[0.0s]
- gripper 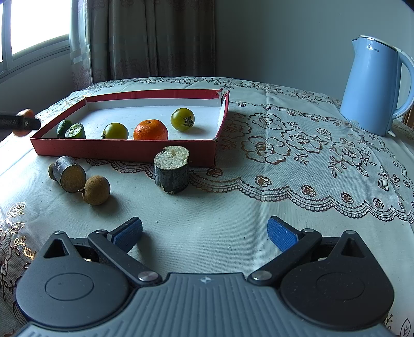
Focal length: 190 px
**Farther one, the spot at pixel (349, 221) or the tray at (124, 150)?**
tray at (124, 150)

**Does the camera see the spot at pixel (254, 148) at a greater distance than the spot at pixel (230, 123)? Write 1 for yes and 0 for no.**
0

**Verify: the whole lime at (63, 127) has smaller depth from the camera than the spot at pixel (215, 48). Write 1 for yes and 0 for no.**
1

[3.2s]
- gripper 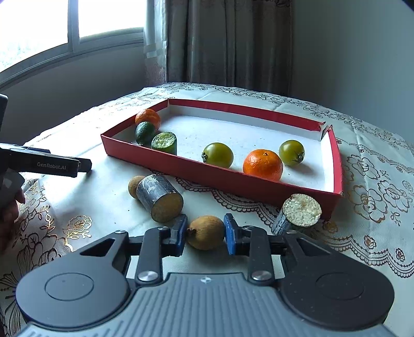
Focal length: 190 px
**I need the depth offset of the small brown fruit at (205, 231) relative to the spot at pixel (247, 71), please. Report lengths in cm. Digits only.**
-77.0

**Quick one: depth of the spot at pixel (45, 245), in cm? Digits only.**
12.6

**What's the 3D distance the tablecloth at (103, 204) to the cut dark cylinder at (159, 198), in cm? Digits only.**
7.8

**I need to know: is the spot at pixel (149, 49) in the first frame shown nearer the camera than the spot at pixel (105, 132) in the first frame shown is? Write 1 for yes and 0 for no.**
0

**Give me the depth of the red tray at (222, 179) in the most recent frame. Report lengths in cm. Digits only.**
19.0

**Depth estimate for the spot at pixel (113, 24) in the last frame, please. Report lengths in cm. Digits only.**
66.4

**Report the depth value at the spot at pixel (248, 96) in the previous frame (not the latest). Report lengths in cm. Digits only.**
43.0

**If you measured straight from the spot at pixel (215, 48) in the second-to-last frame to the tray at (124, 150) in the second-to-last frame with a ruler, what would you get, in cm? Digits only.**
125.2

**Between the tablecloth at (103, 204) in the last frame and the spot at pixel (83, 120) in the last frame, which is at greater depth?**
spot at pixel (83, 120) in the last frame

